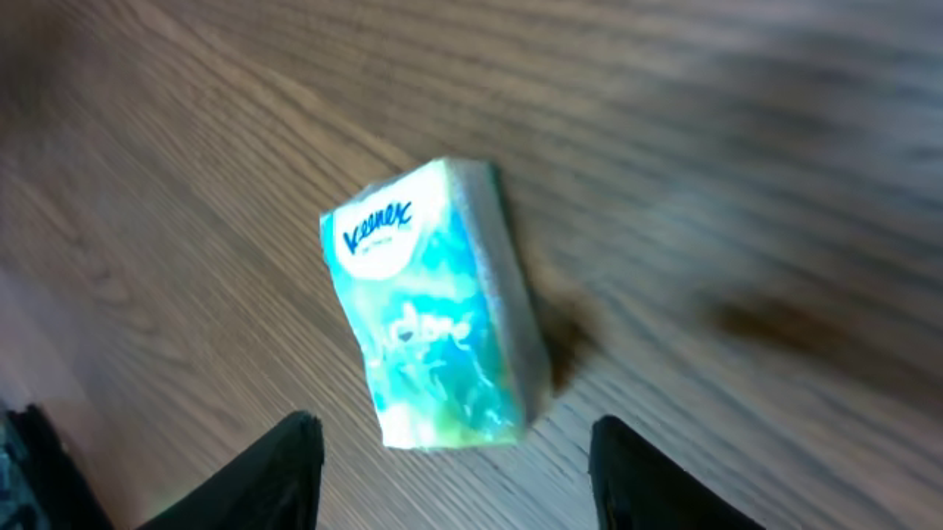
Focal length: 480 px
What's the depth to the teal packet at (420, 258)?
12.4cm.

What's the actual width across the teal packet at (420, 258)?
5.2cm.

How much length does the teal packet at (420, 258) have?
7.5cm.

